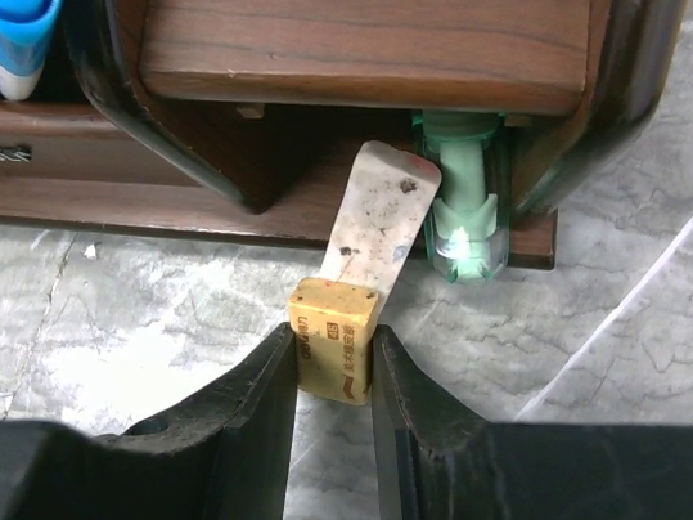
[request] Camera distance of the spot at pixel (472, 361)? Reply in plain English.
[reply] The spot at pixel (472, 361) sits about 5.9 inches away.
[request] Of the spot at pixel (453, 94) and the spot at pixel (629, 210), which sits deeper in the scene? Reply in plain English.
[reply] The spot at pixel (629, 210) is farther.
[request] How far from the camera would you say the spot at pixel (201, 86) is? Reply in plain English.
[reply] Depth: 3.1 inches.
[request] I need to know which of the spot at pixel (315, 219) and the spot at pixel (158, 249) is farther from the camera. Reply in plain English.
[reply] The spot at pixel (158, 249) is farther.
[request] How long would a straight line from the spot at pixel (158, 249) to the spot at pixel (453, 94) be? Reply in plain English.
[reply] 5.0 inches
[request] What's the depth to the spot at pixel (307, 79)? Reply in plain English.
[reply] 3.0 inches or so.
